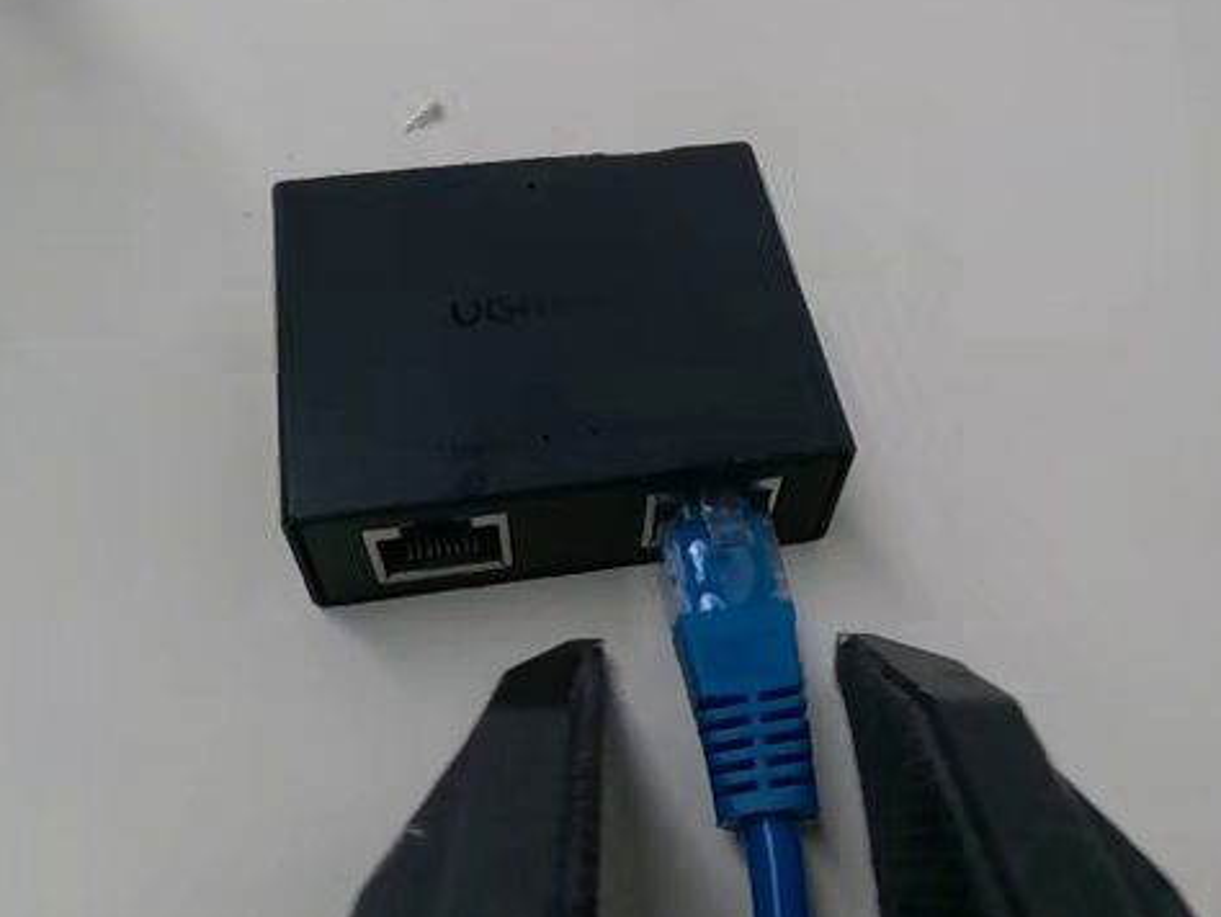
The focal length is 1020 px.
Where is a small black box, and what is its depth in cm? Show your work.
Pixel: (534, 349)
Endpoints: (280, 397), (812, 330)
Size in the image = √((812 − 280)² + (397 − 330)²) = 536 px
True size ≈ 5.7 cm
Distance from the camera = focal length × true size / size in the image = 1020 × 5.7 / 536 = 10.8 cm
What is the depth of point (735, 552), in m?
0.11
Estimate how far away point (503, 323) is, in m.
0.11
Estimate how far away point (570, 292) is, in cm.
11.2
